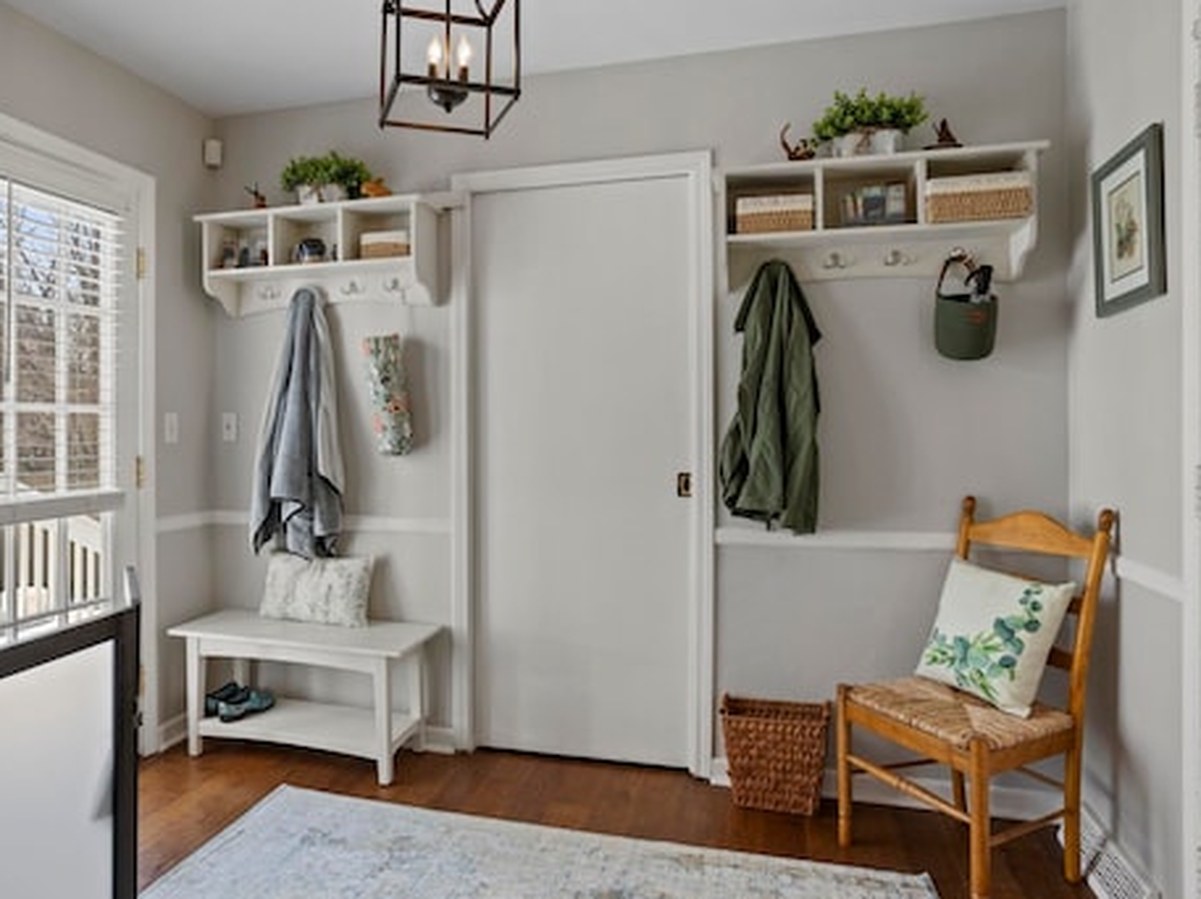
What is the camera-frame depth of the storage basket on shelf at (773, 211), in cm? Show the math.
Opposite edges: (733, 216), (814, 211)
True span parallel to the image plane ≈ 24.8 cm
Span in the image = sqrt((814 - 733)^2 + (216 - 211)^2) = 81 px
Focal length ≈ 830 px
Depth = focal length * true span / span in the image = 830 * 24.8 / 81 = 254.1 cm
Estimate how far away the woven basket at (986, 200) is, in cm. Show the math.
Opposite edges: (924, 202), (1034, 193)
True span parallel to the image plane ≈ 31.7 cm
Span in the image = sqrt((1034 - 924)^2 + (202 - 193)^2) = 110 px
Depth = focal length * true span / span in the image = 830 * 31.7 / 110 = 239.2 cm
